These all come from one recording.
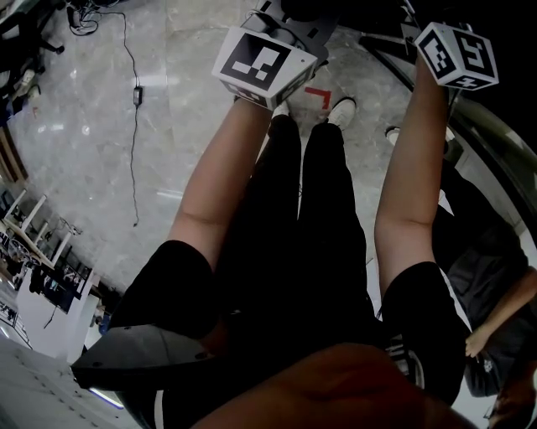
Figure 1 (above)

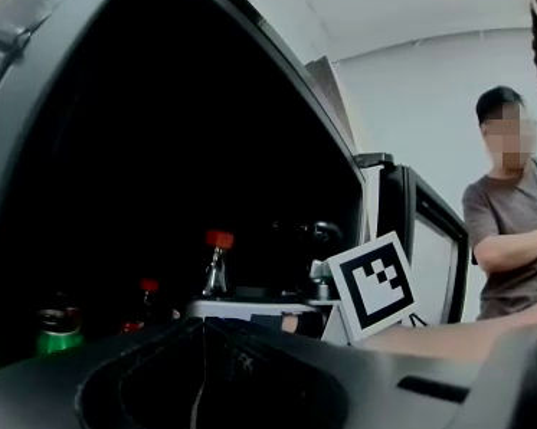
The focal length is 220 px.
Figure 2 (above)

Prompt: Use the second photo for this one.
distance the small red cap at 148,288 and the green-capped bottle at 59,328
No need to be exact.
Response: 13 cm.

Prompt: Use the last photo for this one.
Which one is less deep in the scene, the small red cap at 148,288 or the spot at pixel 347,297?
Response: The spot at pixel 347,297.

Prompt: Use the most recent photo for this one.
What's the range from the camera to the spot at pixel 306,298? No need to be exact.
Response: 16 cm.

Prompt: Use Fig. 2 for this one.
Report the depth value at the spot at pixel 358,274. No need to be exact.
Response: 16 cm.

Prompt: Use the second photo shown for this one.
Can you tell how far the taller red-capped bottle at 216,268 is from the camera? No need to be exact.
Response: 19 cm.

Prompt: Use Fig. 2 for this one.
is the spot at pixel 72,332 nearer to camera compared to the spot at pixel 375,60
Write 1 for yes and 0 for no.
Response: 1

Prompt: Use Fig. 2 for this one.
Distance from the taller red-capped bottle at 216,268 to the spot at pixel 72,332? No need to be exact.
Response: 15 cm.

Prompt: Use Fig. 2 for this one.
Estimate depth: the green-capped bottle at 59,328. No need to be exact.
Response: 12 cm.

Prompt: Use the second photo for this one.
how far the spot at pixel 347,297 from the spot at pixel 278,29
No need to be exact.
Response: 166 cm.

